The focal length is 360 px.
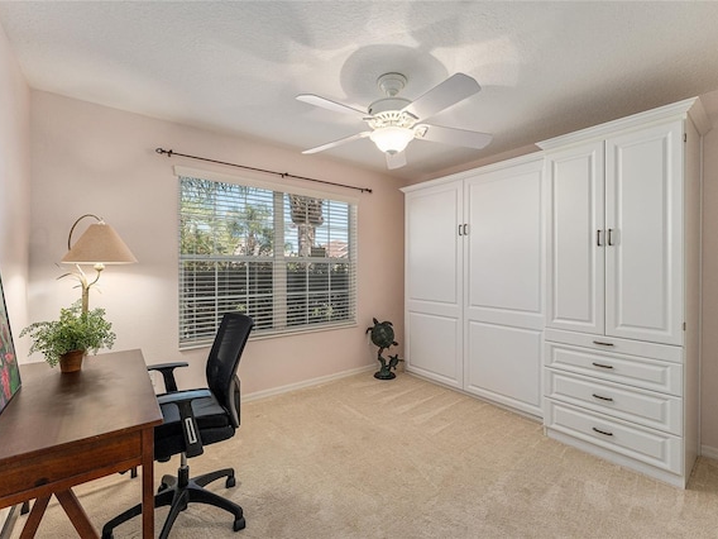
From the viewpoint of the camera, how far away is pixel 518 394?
3115 millimetres

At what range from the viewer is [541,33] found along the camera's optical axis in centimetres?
185

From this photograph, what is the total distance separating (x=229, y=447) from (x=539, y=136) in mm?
3611

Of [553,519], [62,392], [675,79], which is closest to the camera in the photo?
[62,392]

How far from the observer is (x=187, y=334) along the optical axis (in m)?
3.19

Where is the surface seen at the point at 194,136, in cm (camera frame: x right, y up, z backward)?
(-140, 114, -318)

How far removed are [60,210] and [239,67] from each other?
165cm

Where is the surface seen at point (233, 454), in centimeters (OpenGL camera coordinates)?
(-86, -127, -254)

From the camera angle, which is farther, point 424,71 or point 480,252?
point 480,252

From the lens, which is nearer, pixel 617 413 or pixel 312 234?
pixel 617 413

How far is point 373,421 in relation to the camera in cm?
302

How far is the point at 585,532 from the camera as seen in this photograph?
1.78 metres

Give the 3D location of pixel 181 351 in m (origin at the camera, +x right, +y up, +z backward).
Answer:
(-1.49, -0.68, -3.13)

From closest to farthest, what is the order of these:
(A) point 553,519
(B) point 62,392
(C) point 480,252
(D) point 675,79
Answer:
(B) point 62,392 → (A) point 553,519 → (D) point 675,79 → (C) point 480,252

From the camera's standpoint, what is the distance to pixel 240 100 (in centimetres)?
265

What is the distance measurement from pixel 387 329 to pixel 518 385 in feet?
5.07

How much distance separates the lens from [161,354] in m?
3.02

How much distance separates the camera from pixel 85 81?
96.1 inches

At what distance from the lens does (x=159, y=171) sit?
302 centimetres

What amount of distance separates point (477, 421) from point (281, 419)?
164 centimetres

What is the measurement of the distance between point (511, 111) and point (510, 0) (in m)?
1.22

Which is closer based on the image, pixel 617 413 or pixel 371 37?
pixel 371 37

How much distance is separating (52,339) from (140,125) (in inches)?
73.4
